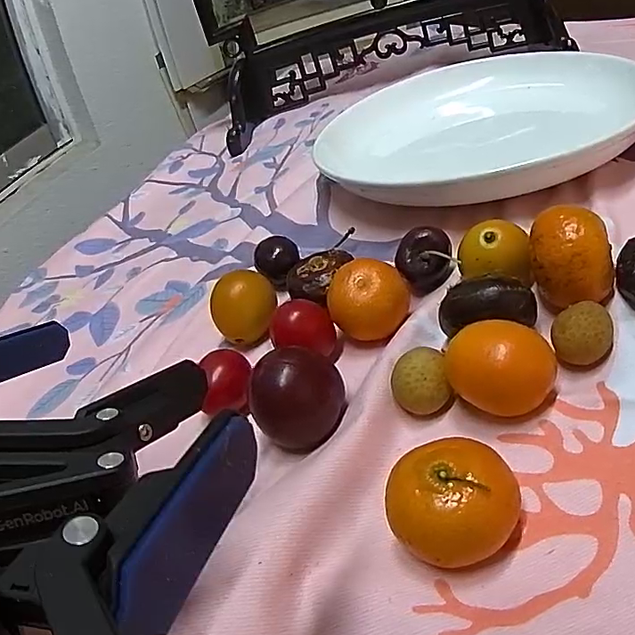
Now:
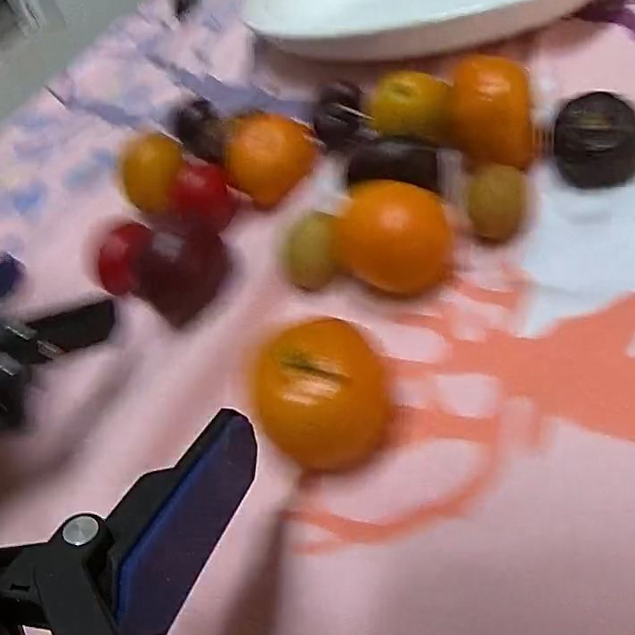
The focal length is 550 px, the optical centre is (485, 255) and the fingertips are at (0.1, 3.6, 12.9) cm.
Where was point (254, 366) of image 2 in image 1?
[388, 482]
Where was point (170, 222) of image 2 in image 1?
[274, 354]
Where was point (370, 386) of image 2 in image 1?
[503, 493]
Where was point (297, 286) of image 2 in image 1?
[408, 413]
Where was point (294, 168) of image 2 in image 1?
[393, 309]
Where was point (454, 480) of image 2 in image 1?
[572, 568]
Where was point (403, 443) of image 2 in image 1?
[525, 542]
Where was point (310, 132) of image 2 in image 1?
[397, 272]
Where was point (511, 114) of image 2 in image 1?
[589, 257]
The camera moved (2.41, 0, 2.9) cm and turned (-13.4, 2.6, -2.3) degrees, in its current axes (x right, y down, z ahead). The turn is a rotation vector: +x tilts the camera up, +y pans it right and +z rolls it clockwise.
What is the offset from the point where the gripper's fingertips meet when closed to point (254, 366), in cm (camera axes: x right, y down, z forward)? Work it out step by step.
In image 1: (388, 482)
Lens distortion: too large to triangulate
Depth by eye ≈ 12.7 cm
Right of the camera ≈ -5.8 cm
Down from the camera ≈ 2.8 cm
Offset = (right, down, depth) − fingertips = (-5.8, 2.8, 12.7) − (0.1, 3.6, 12.9) = (-5.9, -0.8, -0.2) cm
Between the fingers? no
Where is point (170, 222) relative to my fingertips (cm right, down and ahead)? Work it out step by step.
In image 1: (274, 354)
Lens distortion: too large to triangulate
Depth by eye ≈ 17.1 cm
Right of the camera ≈ -11.1 cm
Down from the camera ≈ -1.2 cm
Offset = (right, down, depth) − fingertips = (-11.1, -1.2, 17.1) − (0.1, 3.6, 12.9) = (-11.2, -4.8, 4.2) cm
Between the fingers? no
